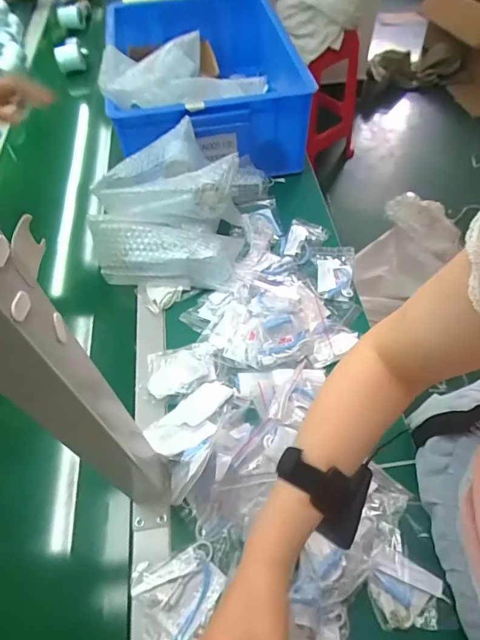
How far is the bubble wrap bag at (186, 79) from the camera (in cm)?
68.5
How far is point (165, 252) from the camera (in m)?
0.59
